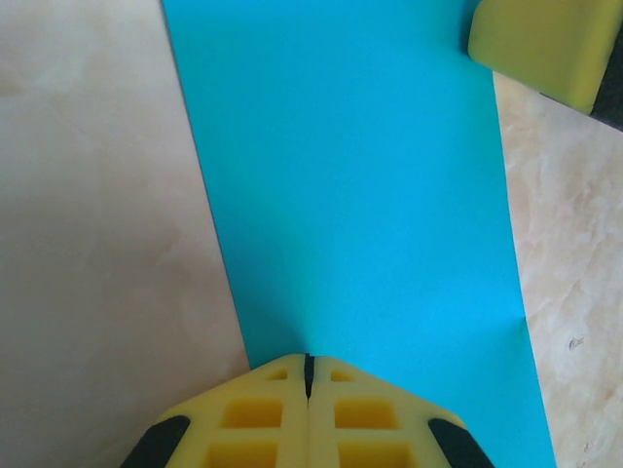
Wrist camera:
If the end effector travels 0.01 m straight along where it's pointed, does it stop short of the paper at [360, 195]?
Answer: yep
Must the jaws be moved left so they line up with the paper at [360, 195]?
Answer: nope
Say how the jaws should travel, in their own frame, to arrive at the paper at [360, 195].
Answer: 0.013 m right, 0.038 m up, 0.024 m forward
